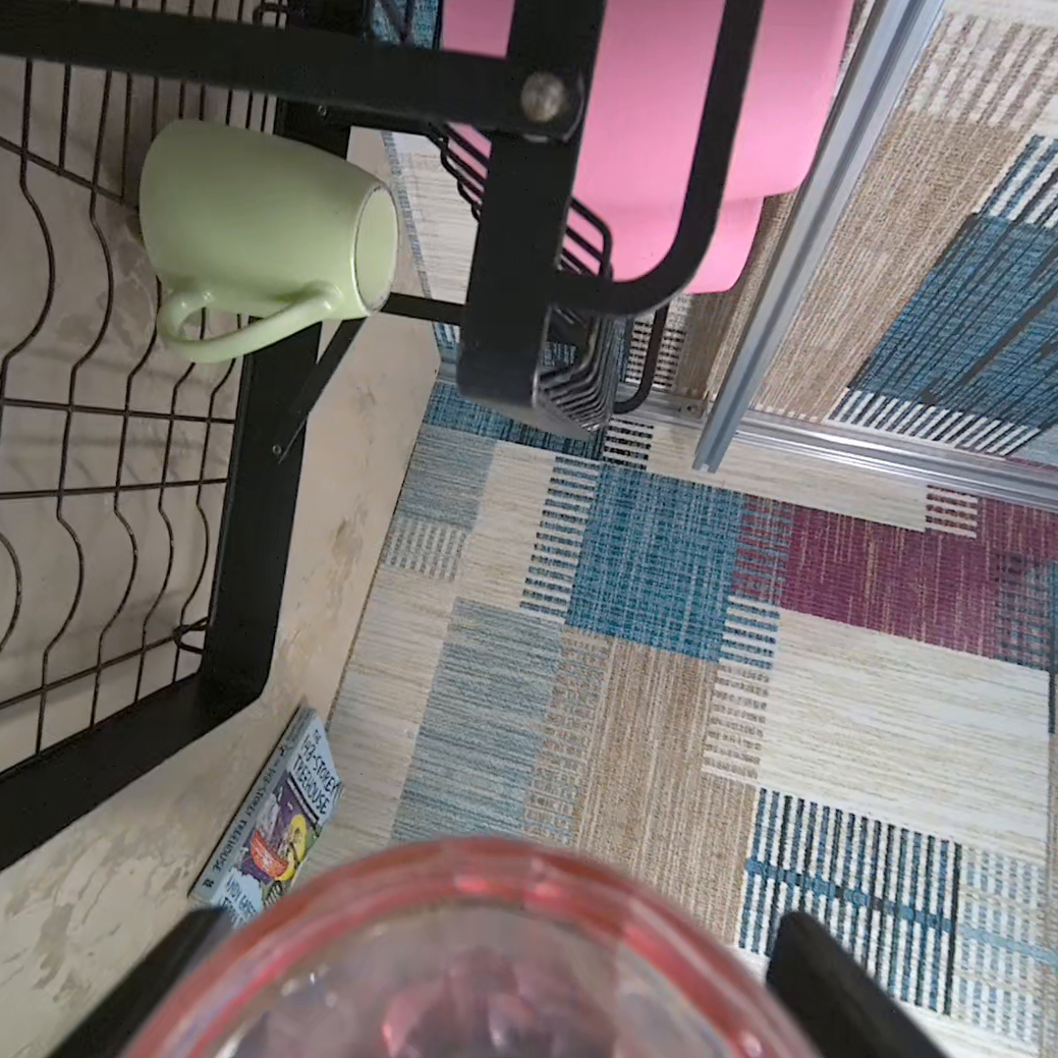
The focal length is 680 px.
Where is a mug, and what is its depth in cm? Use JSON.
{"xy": [268, 224], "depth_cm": 31.0}
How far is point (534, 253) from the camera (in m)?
0.135
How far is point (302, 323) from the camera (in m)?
0.328
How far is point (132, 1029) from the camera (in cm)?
6.9
